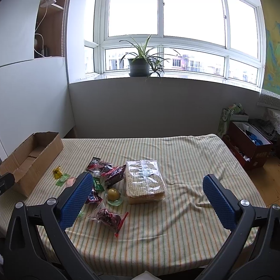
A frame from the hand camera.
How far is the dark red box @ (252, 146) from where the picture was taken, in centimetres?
Roughly 52.6 cm
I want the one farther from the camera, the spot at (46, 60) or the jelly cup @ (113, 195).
The spot at (46, 60)
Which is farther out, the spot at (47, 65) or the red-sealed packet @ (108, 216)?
The spot at (47, 65)
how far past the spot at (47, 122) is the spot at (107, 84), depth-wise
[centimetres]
Roughly 17.2 cm
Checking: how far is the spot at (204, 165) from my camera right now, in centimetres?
Roughly 35.3 cm
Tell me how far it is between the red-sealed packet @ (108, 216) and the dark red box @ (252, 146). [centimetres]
Roughly 73.9 cm
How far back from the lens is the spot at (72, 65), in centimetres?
Roughly 76.2 cm
